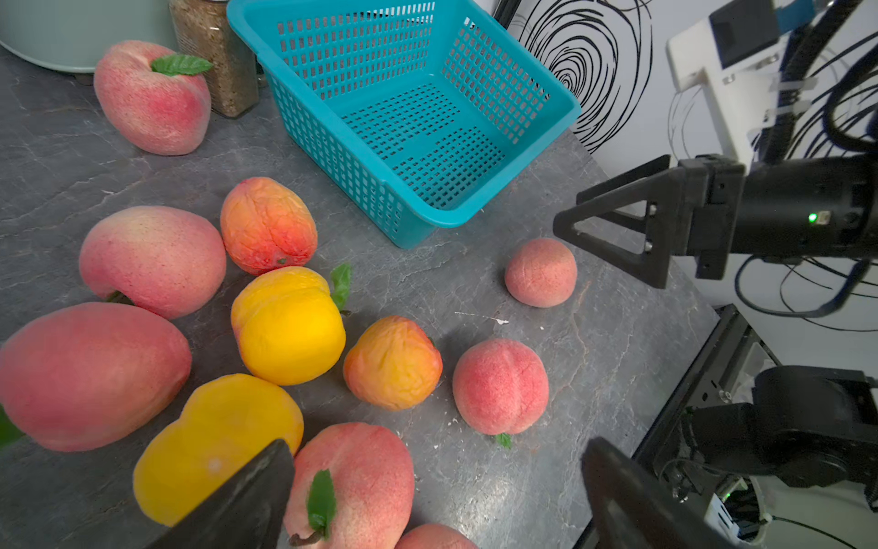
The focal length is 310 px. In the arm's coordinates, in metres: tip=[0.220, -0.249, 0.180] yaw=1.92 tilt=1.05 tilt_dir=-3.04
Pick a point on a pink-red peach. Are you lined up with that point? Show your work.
Pink-red peach: pixel (351, 479)
Where the gripper would land if it went straight down: (365, 459)
Error right in the picture ~ -0.008 m
Error up in the picture ~ -0.009 m
Picture right, in the arm's axes = (cos(yaw), sin(yaw)) = (cos(1.92), sin(1.92)) = (-0.342, 0.940)
Picture up, in the arm's axes = (-sin(yaw), cos(yaw)) = (-0.940, -0.342)
Move = error right * picture right + error up * picture up = -0.008 * (-0.342, 0.940) + (-0.009) * (-0.940, -0.342) = (0.011, -0.004) m
New position = tip + move = (0.220, -0.249) + (0.011, -0.004) = (0.231, -0.253) m
Length of the move = sqrt(0.011**2 + (-0.004)**2) = 0.012 m
Lined up (within 0.02 m)? 0.012 < 0.02, so yes
